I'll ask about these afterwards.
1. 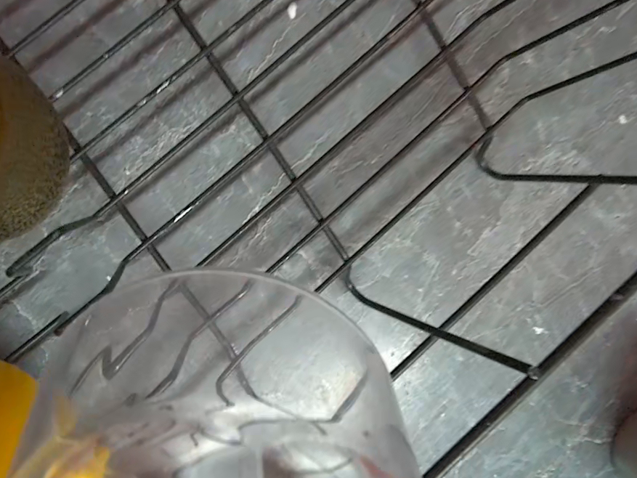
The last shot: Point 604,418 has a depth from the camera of 38.8 centimeters.
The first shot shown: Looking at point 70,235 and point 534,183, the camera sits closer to point 70,235.
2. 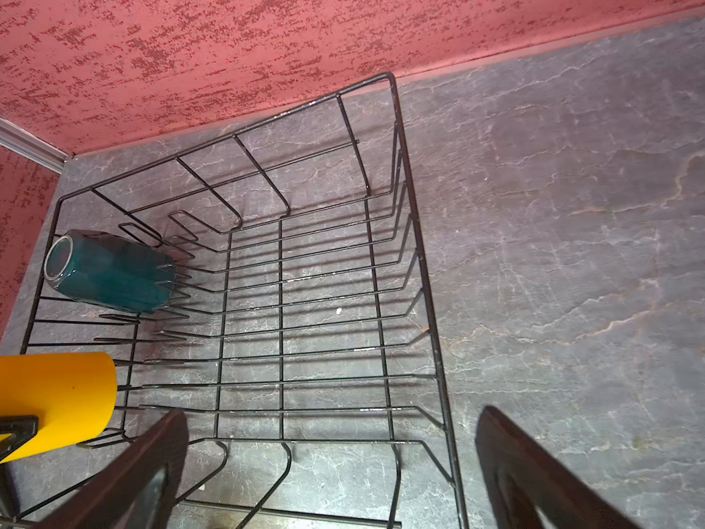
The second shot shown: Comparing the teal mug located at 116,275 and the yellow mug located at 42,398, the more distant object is the teal mug.
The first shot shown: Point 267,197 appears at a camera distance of 28.0 centimeters.
